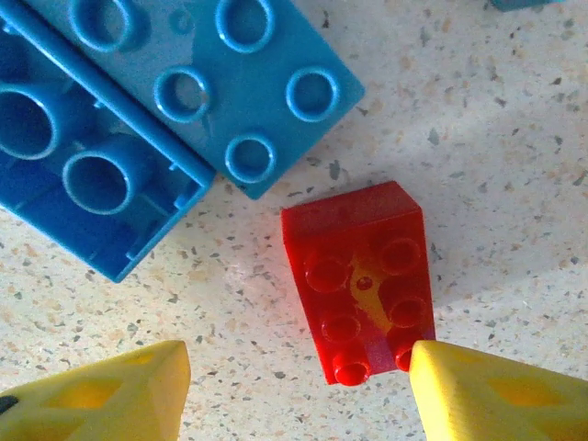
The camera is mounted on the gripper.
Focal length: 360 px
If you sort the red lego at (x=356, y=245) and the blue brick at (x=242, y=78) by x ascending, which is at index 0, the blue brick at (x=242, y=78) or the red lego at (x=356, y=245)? the blue brick
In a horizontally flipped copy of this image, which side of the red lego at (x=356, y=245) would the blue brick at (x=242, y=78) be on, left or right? right
